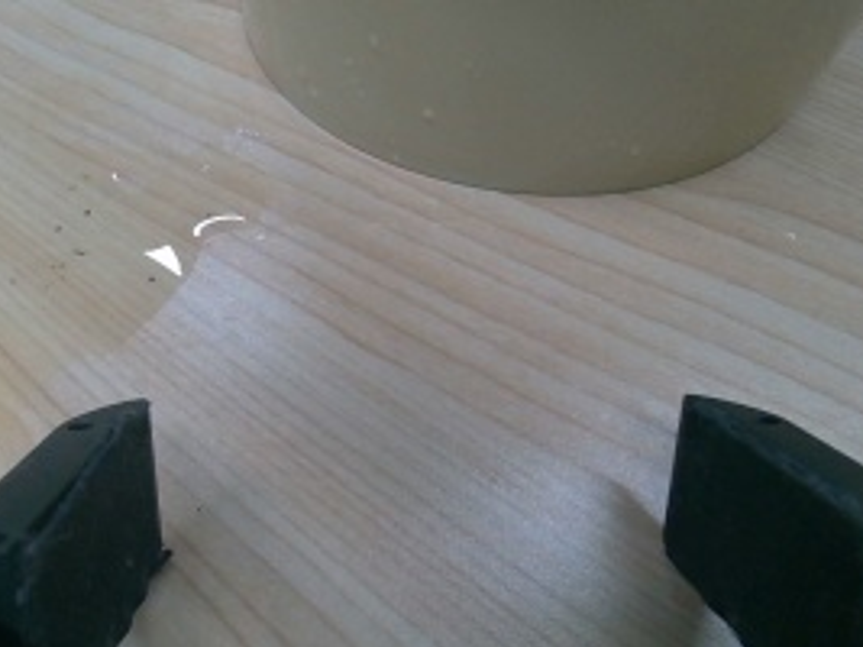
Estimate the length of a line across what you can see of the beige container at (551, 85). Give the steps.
True size ≈ 10.4 cm
Opposite edges: (286, 98), (803, 98)
Apparent size = 803 - 286 = 517 px
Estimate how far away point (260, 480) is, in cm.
10.8
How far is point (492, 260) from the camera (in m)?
0.130
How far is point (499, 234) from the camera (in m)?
0.133
